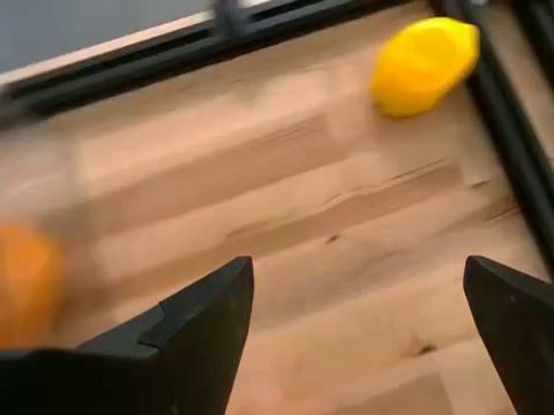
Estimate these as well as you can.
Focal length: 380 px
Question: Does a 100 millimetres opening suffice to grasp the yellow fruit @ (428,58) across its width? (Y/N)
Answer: Y

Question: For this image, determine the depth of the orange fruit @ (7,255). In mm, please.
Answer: about 196 millimetres

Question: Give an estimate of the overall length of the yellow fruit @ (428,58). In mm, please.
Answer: about 72 millimetres

